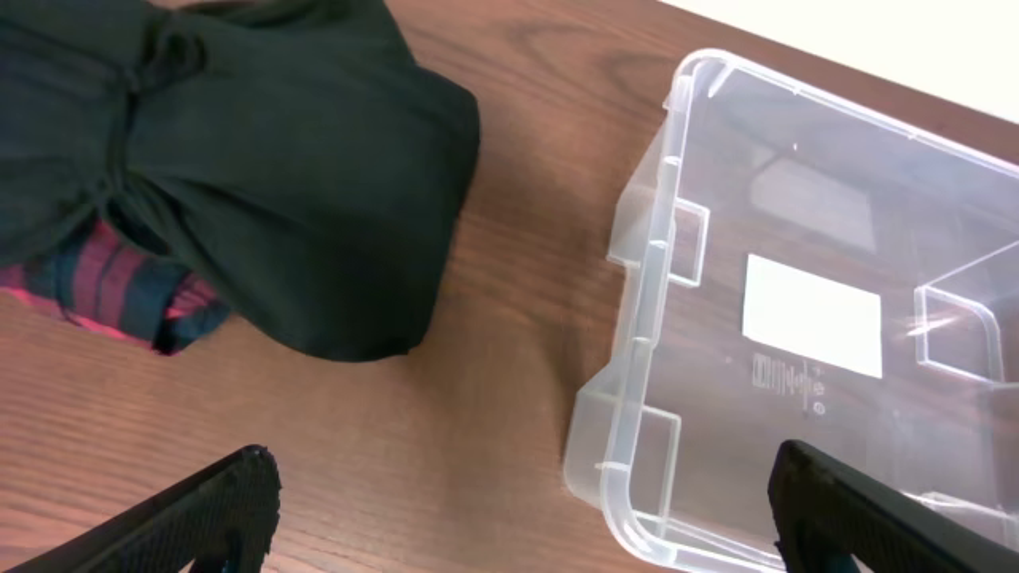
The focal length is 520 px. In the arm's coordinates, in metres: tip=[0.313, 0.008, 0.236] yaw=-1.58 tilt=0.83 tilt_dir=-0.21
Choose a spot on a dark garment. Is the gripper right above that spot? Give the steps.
Dark garment: pixel (245, 126)
Going straight down, the gripper lands at: (423, 474)
Gap right in the image ~ -0.114 m
Gap up in the image ~ 0.176 m
Image right, in the arm's axes = (cos(yaw), sin(yaw)) = (cos(-1.58), sin(-1.58)) = (-0.009, -1.000)
Image up, in the arm's axes = (-sin(yaw), cos(yaw)) = (1.000, -0.009)
Move = gap right * image right + gap up * image up = -0.114 * (-0.009, -1.000) + 0.176 * (1.000, -0.009) = (0.177, 0.112) m
New position = tip + move = (0.313, 0.008) + (0.177, 0.112) = (0.490, 0.120) m
Length of the move = sqrt(0.177**2 + 0.112**2) = 0.209 m
Lined up (within 0.02 m)? 0.209 >= 0.02, so no
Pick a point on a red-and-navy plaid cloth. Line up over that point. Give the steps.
Red-and-navy plaid cloth: pixel (124, 293)
Going straight down, the gripper lands at: (423, 474)
Gap right in the image ~ -0.165 m
Gap up in the image ~ 0.085 m
Image right, in the arm's axes = (cos(yaw), sin(yaw)) = (cos(-1.58), sin(-1.58)) = (-0.009, -1.000)
Image up, in the arm's axes = (-sin(yaw), cos(yaw)) = (1.000, -0.009)
Move = gap right * image right + gap up * image up = -0.165 * (-0.009, -1.000) + 0.085 * (1.000, -0.009) = (0.086, 0.164) m
New position = tip + move = (0.313, 0.008) + (0.086, 0.164) = (0.399, 0.172) m
Length of the move = sqrt(0.086**2 + 0.164**2) = 0.185 m
Lined up before the move (within 0.02 m)? 0.185 >= 0.02, so no
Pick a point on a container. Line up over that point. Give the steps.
Container: pixel (815, 245)
Going straight down, the gripper lands at: (423, 474)
Gap right in the image ~ 0.307 m
Gap up in the image ~ 0.181 m
Image right, in the arm's axes = (cos(yaw), sin(yaw)) = (cos(-1.58), sin(-1.58)) = (-0.009, -1.000)
Image up, in the arm's axes = (-sin(yaw), cos(yaw)) = (1.000, -0.009)
Move = gap right * image right + gap up * image up = 0.307 * (-0.009, -1.000) + 0.181 * (1.000, -0.009) = (0.178, -0.309) m
New position = tip + move = (0.313, 0.008) + (0.178, -0.309) = (0.491, -0.301) m
Length of the move = sqrt(0.178**2 + (-0.309)**2) = 0.357 m
Lined up before the move (within 0.02 m)? 0.357 >= 0.02, so no
